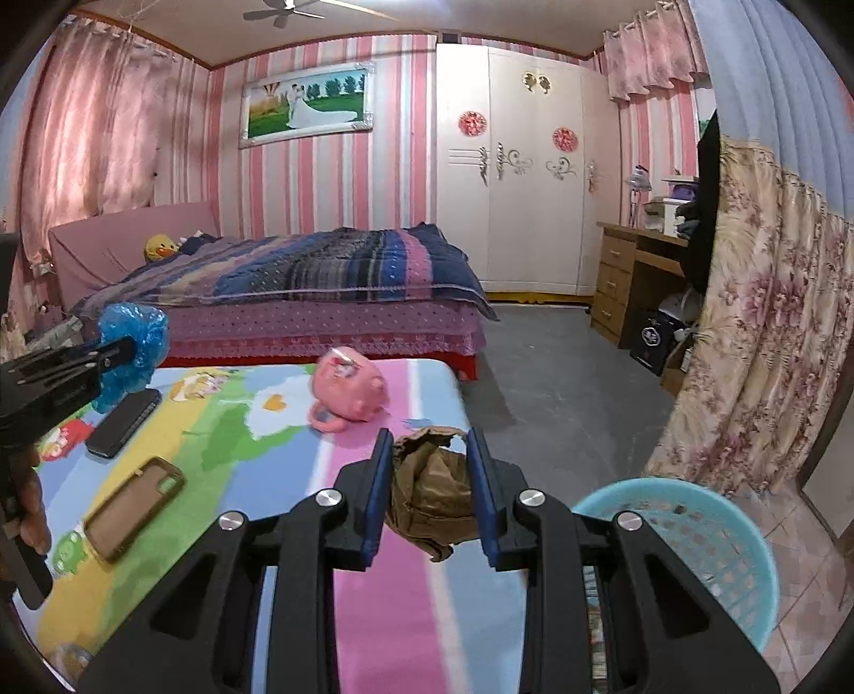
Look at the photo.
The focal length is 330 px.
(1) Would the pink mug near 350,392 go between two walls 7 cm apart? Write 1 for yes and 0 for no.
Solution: 0
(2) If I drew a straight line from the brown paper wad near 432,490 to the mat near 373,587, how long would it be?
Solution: 15.1 cm
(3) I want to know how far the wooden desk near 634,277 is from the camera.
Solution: Roughly 160.7 cm from the viewpoint.
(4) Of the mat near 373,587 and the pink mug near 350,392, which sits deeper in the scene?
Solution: The pink mug sits farther back.
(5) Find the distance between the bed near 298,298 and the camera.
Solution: Maybe 107.6 cm.
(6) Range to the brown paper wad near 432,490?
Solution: 11.9 cm or so.
